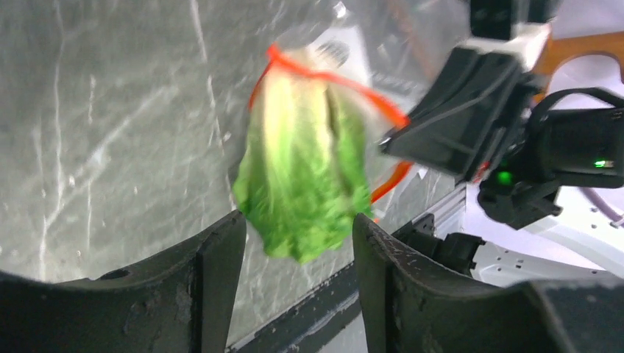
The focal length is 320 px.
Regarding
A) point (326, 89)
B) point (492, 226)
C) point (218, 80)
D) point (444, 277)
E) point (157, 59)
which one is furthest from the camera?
point (492, 226)

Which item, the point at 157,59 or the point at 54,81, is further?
the point at 157,59

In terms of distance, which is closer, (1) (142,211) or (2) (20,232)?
(2) (20,232)

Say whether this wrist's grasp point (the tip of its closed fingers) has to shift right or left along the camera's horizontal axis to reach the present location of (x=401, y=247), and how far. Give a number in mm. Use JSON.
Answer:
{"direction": "right", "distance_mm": 34}

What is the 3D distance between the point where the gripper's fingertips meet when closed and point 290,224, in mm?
116

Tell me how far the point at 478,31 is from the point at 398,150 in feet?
0.463

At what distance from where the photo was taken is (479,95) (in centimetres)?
23.1

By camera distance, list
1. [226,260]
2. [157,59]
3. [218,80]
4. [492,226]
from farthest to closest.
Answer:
[492,226], [218,80], [157,59], [226,260]

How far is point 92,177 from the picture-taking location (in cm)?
26.5

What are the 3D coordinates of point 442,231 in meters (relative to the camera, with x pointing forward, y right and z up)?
(0.779, 0.323, -0.130)

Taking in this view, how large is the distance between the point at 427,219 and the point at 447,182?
0.401 ft

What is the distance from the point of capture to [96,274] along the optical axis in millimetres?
279

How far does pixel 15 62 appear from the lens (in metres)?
0.222

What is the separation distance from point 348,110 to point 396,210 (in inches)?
16.55

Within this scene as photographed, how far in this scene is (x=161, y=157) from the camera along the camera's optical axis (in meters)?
0.301

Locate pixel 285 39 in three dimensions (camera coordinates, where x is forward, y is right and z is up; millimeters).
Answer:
(375, -31, 165)

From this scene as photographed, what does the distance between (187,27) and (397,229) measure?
504 mm

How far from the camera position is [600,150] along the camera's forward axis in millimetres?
258

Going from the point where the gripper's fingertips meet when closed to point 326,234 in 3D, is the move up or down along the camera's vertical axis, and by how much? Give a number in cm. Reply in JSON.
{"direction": "down", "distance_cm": 2.9}

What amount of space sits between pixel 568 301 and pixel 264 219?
0.251m

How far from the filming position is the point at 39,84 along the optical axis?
0.233 m

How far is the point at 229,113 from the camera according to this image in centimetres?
34.2

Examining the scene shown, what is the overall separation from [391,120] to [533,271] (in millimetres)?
426

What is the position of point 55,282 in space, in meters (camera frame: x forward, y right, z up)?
(0.259, -0.211, -0.086)

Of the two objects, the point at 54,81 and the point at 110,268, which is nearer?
the point at 54,81

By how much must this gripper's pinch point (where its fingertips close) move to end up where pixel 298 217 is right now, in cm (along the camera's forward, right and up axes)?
(11.0, -0.4, -1.4)

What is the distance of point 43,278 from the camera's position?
25.3 cm
